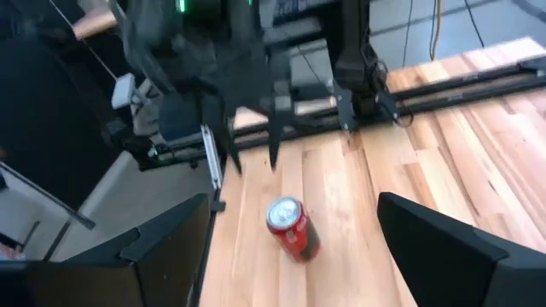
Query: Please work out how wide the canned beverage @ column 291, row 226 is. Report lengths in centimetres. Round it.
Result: 6 cm
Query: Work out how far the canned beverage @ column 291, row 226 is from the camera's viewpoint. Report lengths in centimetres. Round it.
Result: 40 cm
